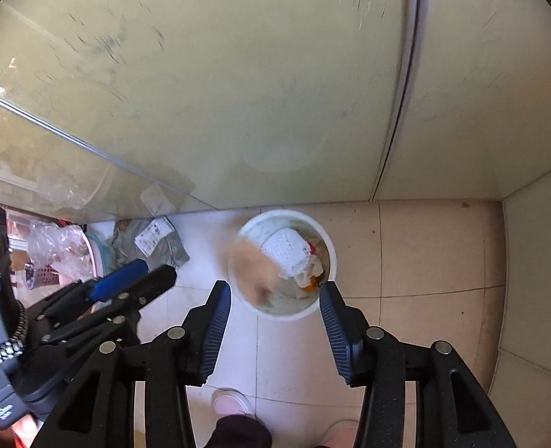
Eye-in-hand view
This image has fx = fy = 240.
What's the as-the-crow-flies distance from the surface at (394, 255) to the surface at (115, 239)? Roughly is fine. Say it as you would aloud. seventy-six centimetres
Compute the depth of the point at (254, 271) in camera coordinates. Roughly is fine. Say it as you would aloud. forty-four centimetres
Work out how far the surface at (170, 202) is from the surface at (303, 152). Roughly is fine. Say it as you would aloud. thirty-two centimetres
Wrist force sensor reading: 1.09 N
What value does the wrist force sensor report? The wrist force sensor reports 1.09 N.
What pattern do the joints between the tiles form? The joints form a grid of straight lines.
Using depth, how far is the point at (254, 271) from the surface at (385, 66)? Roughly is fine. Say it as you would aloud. thirty-nine centimetres
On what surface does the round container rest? A beige tiled floor.
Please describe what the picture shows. A black two-fingered gripper is positioned above a round, pale container holding white crumpled material and other small items, on a tiled floor beside glossy pale panels.
